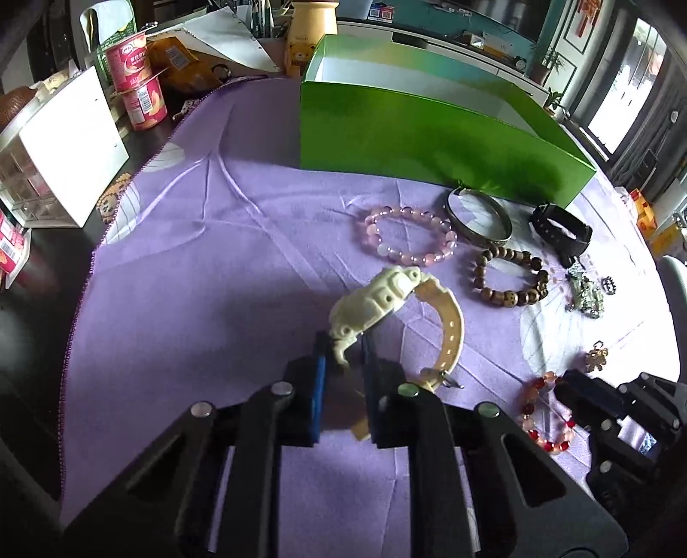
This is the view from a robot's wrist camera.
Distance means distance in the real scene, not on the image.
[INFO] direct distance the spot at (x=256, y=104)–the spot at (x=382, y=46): 17.1 cm.
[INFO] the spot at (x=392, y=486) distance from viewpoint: 9.5 cm.
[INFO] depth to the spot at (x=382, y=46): 23.4 cm.
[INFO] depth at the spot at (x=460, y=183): 19.4 cm.
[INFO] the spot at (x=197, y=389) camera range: 10.8 cm.
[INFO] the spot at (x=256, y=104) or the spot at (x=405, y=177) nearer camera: The spot at (x=405, y=177).
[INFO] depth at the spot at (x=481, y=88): 26.8 cm.
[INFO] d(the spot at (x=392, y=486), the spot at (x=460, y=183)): 21.5 cm.
